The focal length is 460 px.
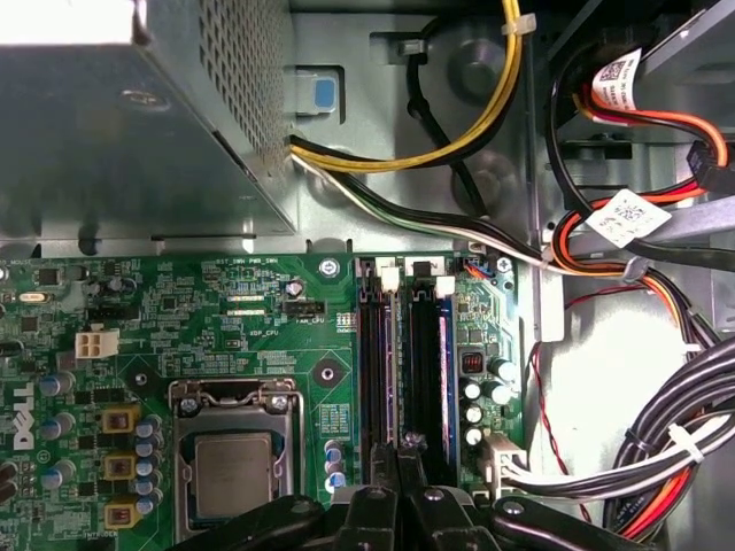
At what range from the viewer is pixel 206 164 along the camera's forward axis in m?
0.089

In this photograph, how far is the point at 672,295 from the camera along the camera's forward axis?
0.163m

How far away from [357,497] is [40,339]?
0.154 meters

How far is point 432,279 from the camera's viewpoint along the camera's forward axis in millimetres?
176

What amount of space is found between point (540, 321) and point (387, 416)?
0.255 ft

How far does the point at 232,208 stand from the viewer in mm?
134

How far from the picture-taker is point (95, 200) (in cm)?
11.9

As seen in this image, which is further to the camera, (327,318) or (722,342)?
(327,318)

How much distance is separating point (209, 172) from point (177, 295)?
0.105 meters

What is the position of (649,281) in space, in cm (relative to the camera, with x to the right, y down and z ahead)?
(10.6, 0.0, 16.9)

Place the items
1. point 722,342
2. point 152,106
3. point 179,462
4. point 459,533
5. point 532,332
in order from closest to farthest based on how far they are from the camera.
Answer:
point 152,106 → point 459,533 → point 722,342 → point 179,462 → point 532,332

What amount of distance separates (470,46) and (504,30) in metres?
0.083

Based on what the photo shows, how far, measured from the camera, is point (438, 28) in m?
0.203

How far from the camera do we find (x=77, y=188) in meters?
0.106

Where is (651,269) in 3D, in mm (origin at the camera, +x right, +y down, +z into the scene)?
(107, -5, 170)

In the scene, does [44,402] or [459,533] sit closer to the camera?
[459,533]

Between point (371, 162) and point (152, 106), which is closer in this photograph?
point (152, 106)

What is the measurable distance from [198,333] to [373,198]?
0.090 meters

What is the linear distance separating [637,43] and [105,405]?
22.5cm

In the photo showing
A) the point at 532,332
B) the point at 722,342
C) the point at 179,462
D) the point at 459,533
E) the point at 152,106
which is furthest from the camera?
the point at 532,332

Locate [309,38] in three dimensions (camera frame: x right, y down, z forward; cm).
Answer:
(-2.5, -10.9, 20.2)

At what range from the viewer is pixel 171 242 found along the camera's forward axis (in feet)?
0.624

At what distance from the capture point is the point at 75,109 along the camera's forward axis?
6.1 cm
